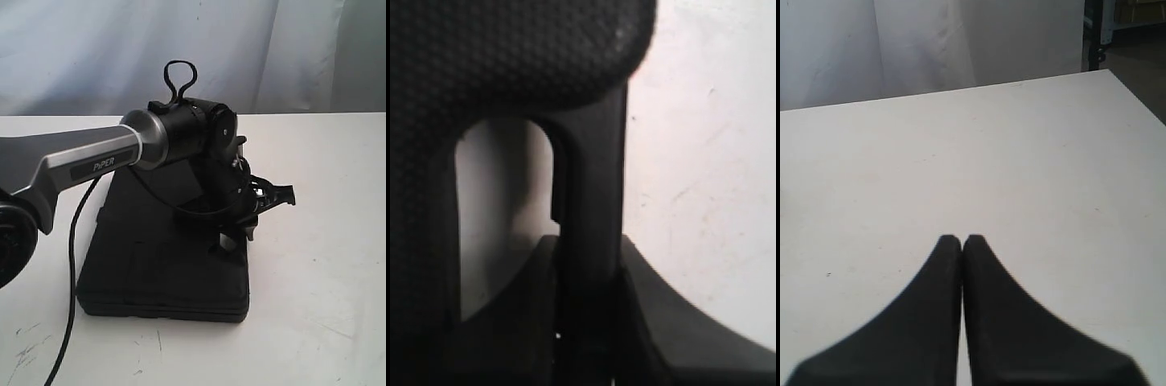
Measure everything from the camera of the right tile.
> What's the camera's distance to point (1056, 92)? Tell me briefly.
623 millimeters, roughly.
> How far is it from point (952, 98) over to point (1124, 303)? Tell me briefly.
About 430 millimeters.
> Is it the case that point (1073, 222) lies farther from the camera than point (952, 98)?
No
